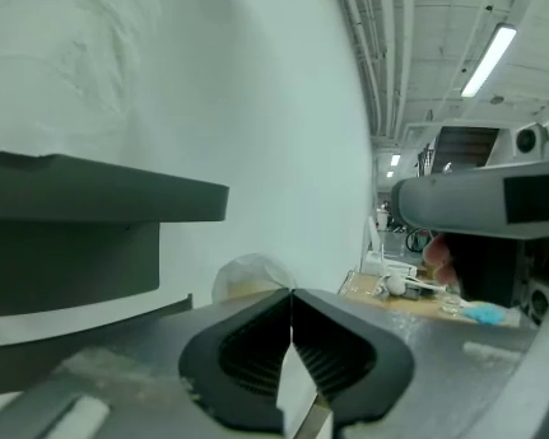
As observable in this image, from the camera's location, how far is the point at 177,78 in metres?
0.147

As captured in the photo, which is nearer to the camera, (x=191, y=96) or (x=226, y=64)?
(x=191, y=96)

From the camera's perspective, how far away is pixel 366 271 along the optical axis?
1405mm

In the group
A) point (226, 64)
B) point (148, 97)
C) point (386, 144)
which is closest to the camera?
point (148, 97)

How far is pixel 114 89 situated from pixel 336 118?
79.1cm

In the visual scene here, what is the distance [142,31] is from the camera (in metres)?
0.101

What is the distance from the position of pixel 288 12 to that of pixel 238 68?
0.296 meters

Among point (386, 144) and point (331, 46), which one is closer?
point (331, 46)

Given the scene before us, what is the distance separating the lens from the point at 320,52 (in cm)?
49.3

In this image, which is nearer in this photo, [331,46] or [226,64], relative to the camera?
[226,64]

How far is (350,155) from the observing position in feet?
3.483

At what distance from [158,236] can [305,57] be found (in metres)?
0.526

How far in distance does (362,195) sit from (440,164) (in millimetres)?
3351

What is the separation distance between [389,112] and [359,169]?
1.872m

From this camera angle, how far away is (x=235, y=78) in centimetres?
21.0

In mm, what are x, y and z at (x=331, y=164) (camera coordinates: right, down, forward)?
(213, -200, 672)

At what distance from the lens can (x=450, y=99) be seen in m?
2.005

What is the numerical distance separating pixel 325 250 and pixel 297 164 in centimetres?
38.1

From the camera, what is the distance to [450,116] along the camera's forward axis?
2438mm

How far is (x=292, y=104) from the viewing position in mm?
358

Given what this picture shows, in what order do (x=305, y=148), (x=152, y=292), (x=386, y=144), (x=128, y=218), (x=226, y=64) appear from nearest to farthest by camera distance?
(x=128, y=218) < (x=152, y=292) < (x=226, y=64) < (x=305, y=148) < (x=386, y=144)

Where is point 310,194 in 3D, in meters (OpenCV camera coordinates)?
(0.093, -0.065, 0.490)

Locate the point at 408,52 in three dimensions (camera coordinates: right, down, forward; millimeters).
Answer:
(1300, -1563, 1179)
